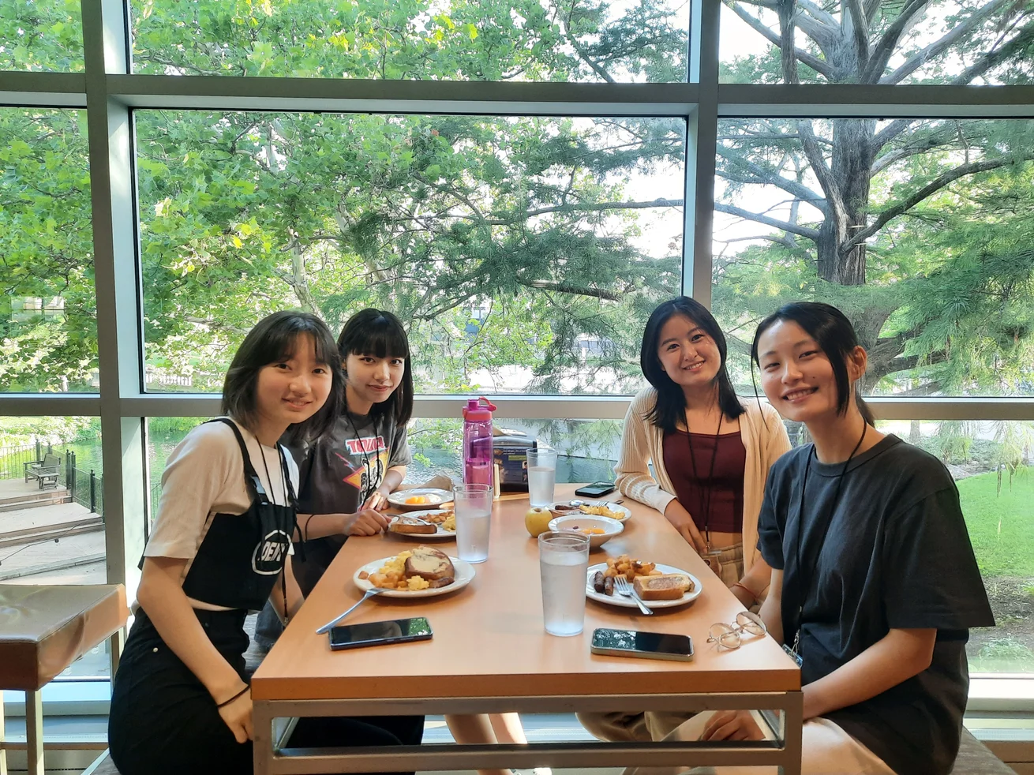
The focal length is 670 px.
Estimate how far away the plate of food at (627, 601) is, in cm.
113.8
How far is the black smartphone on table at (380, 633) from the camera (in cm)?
97.3
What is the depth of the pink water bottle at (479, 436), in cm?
177.5
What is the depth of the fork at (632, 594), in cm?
113.1
